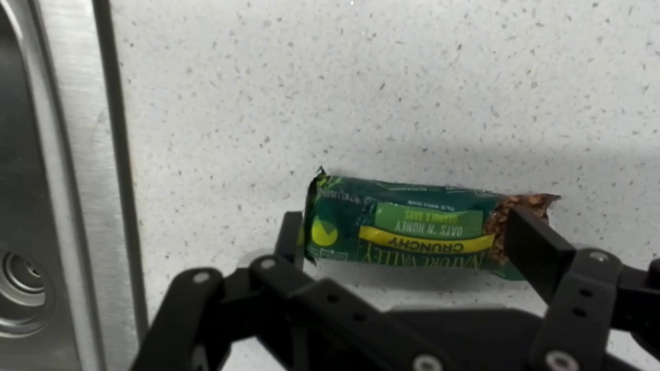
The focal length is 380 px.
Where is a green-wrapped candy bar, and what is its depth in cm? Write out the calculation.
Pixel: (399, 224)
Opposite edges: (425, 266), (433, 186)
Size in the image = √((433 - 425)² + (266 - 186)²) = 80 px
Real size ≈ 4.1 cm
Distance = focal length × real size / size in the image = 380 × 4.1 / 80 = 19.5 cm
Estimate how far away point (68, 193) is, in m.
0.208
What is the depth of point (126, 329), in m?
0.230
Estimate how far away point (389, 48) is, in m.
0.180
